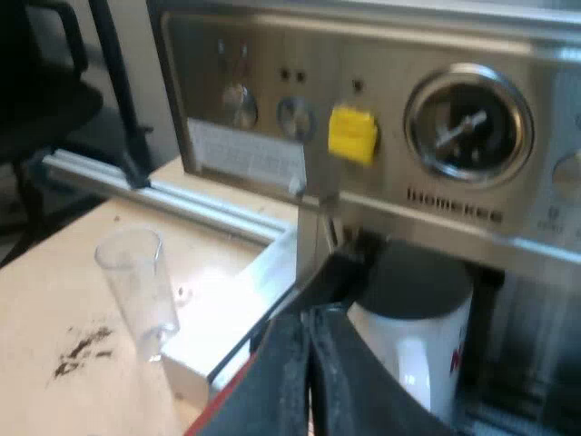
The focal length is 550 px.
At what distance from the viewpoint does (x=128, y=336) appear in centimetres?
52.2

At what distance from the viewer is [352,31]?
0.685 ft

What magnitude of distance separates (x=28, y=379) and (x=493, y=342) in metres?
0.388

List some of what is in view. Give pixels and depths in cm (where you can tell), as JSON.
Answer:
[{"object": "clear measuring glass", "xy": [136, 285]}, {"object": "handle", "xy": [340, 272], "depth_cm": 29.5}, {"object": "wooden table", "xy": [54, 299], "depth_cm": 57.0}, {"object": "mug", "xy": [413, 341], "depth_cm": 32.0}]

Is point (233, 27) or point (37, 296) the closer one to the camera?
point (233, 27)

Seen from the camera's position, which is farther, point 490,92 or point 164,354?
point 164,354

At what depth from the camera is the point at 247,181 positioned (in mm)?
278

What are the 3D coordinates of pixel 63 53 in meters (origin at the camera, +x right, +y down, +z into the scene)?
(-0.737, -0.547, 1.751)

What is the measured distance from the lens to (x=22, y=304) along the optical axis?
1.857 ft

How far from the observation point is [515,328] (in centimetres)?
38.4

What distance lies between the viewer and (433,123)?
212 mm

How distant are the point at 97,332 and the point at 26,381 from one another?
72 mm

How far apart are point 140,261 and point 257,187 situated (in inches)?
9.18

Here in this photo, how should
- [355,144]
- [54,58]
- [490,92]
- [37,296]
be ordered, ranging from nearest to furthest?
[490,92] → [355,144] → [37,296] → [54,58]

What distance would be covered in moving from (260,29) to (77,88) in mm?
1575

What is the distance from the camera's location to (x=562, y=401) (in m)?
0.394

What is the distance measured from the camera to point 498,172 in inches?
8.19

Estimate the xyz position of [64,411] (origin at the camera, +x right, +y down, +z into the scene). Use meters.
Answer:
(-0.191, 0.150, 0.458)
